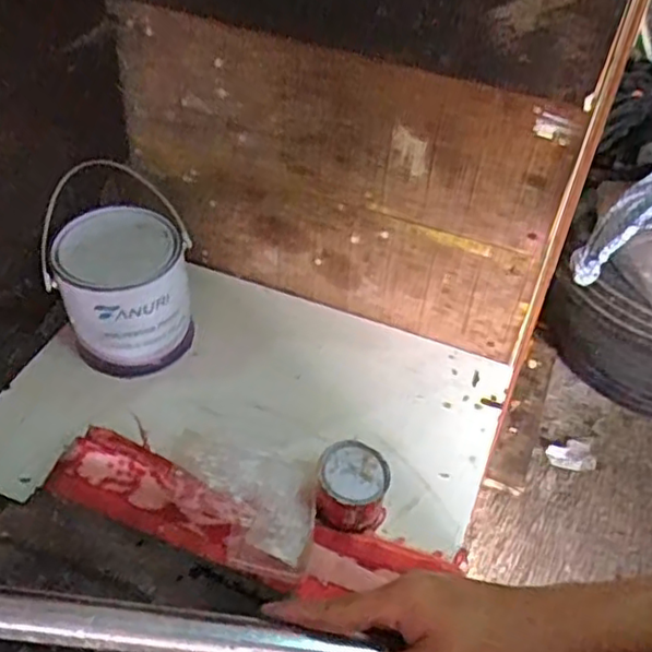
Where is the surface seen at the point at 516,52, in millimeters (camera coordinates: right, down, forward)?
(176, -253, 663)

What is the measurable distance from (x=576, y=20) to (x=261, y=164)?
389mm

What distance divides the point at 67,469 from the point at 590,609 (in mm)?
519

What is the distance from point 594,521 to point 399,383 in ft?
2.790

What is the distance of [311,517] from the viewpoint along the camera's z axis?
734 mm

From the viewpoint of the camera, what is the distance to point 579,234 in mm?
1565

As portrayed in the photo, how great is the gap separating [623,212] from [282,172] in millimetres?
900

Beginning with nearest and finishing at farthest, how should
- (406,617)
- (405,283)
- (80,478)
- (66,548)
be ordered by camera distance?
(406,617) < (66,548) < (80,478) < (405,283)

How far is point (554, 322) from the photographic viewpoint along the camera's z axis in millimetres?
1672

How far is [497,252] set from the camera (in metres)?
0.808

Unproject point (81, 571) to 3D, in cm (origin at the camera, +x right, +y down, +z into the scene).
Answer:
(-21.7, 21.8, 62.1)

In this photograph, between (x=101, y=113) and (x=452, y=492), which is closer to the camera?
(x=452, y=492)

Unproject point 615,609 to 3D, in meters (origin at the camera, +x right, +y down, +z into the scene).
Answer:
(0.149, 0.146, 0.364)

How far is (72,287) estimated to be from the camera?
30.48 inches

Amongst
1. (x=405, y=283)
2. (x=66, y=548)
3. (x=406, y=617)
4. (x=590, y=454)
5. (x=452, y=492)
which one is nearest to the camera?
(x=406, y=617)

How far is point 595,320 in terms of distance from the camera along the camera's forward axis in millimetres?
1599

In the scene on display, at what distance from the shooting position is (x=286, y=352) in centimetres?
89.7

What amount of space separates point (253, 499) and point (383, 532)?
0.462 ft

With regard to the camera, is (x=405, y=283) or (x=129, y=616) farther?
(x=405, y=283)

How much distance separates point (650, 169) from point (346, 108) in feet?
3.146

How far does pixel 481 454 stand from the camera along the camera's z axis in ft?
2.669

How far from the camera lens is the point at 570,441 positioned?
163.3 cm

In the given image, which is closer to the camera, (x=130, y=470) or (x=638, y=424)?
(x=130, y=470)
